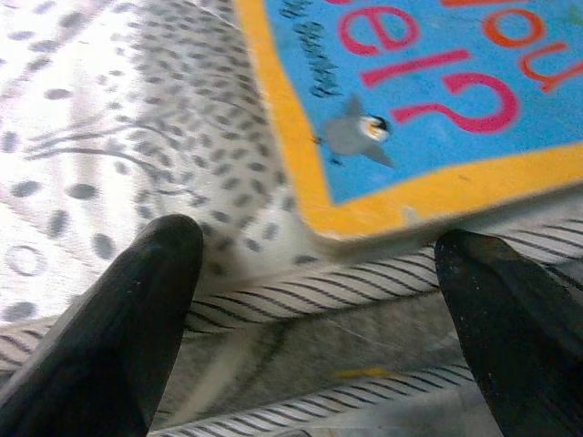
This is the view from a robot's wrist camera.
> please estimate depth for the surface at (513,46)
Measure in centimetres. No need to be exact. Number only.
11
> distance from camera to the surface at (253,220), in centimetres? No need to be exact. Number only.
10
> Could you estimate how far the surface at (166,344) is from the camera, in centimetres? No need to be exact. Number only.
8
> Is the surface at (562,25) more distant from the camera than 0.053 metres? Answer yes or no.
yes
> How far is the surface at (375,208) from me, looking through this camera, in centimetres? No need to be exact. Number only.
10
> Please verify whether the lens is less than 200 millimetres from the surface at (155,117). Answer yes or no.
yes
